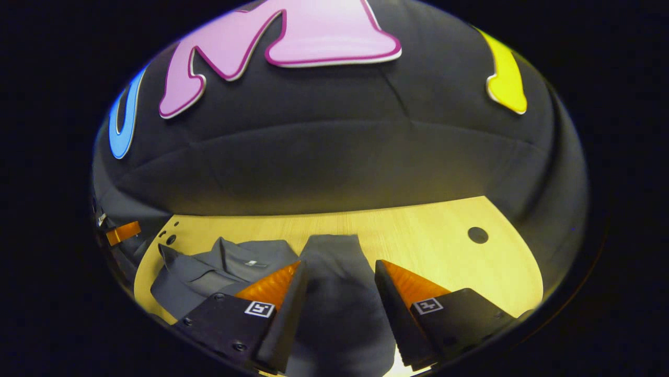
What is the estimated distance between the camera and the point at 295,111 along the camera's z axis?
0.182 meters

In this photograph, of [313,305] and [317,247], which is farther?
[317,247]

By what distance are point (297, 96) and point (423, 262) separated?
0.339 metres

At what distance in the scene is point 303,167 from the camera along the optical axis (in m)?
0.264

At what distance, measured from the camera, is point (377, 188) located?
12.39 inches

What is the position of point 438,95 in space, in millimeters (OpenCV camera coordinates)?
(139, -149, 157)

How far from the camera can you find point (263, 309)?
6.1cm

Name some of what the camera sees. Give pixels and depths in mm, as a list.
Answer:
- garment [334,262]: 255 mm
- collar [230,251]: 278 mm

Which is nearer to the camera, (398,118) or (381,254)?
(398,118)

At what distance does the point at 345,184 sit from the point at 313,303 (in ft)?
0.754

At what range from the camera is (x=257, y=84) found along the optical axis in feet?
0.469

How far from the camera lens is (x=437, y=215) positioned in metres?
0.330

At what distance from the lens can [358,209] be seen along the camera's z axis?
1.239ft

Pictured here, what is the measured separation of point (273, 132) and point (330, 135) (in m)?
0.078

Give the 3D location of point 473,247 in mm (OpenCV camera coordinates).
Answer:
(273, 123, 230)

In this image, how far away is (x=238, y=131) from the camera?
7.60 inches

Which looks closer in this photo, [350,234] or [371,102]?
[371,102]

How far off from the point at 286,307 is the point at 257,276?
20.8 cm
